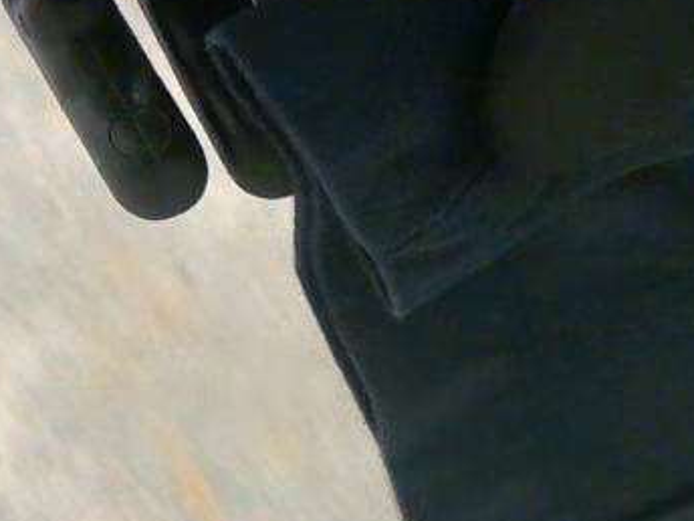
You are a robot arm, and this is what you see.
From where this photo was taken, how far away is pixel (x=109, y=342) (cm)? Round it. approximately 63 centimeters
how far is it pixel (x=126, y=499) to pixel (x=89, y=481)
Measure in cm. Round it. approximately 3 centimeters
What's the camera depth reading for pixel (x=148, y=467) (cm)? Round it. approximately 59 centimeters
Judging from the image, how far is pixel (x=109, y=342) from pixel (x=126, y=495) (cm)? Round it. approximately 12 centimeters
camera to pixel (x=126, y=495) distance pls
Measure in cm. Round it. approximately 59 centimeters
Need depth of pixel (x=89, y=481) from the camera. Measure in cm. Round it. approximately 60 centimeters
